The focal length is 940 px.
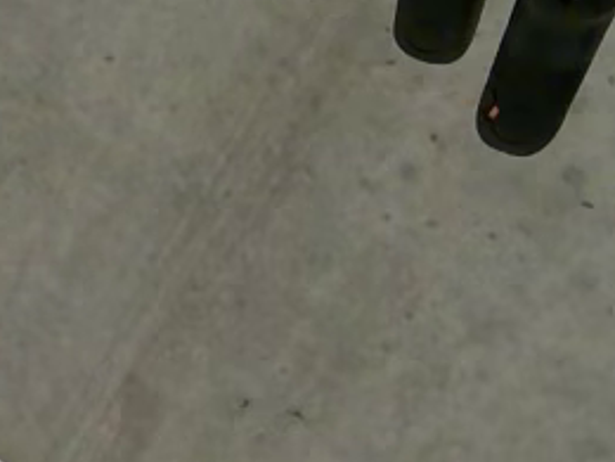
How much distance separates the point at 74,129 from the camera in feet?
2.39

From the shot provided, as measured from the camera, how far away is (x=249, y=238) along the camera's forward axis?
0.69 m

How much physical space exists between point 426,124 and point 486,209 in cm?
7.2

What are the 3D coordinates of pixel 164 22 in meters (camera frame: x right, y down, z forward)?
(-0.111, -0.159, 0.723)

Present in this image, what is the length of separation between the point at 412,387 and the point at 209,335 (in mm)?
151

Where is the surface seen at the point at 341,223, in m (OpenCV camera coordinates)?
(0.022, -0.004, 0.677)

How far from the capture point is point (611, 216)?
25.26 inches

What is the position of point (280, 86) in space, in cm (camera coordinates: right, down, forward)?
(-2.2, -10.4, 69.8)

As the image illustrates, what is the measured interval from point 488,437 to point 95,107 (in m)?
0.38

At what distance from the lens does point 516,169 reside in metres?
0.66

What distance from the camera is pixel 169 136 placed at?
712 mm

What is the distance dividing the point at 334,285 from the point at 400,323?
0.05m

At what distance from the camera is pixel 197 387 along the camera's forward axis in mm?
685

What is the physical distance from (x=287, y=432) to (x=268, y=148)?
207mm

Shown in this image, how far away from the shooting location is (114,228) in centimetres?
71.3

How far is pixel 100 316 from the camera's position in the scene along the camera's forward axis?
27.84 inches

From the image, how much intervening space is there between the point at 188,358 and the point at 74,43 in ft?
0.88

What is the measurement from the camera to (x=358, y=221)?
675 millimetres
